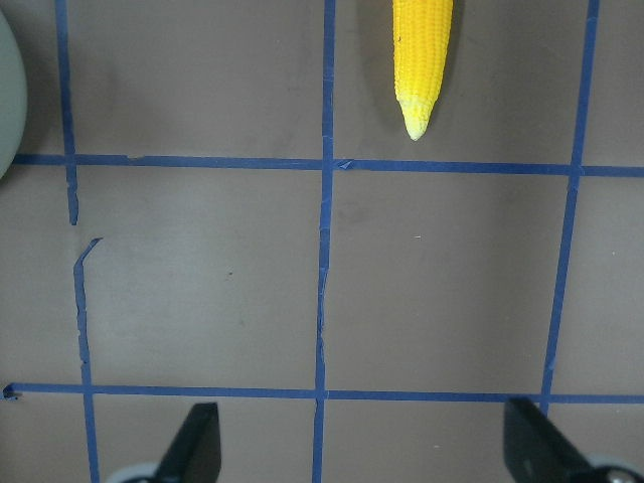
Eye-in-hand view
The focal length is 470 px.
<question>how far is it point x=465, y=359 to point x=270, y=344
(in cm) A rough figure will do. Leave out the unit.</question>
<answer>20</answer>
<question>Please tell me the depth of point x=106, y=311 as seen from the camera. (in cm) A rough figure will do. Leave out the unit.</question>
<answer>47</answer>
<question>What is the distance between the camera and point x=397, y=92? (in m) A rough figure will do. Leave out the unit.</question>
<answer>0.40</answer>
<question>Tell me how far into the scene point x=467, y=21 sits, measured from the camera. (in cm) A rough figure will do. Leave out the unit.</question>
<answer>42</answer>
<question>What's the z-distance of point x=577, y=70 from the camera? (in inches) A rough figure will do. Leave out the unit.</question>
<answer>17</answer>
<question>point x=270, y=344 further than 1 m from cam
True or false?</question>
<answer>false</answer>
